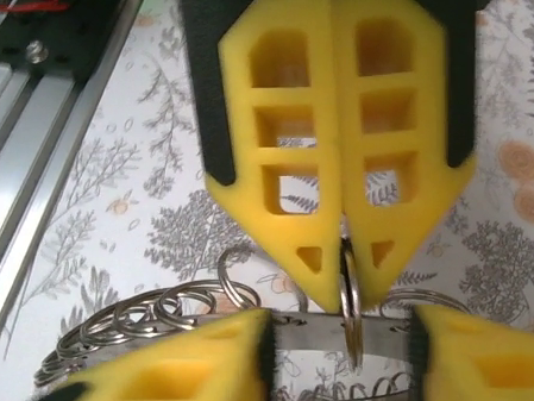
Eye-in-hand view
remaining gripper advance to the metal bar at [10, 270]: 0.13 m
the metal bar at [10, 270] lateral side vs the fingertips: left
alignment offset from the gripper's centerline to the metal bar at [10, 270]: 0.18 m left, then 0.09 m down
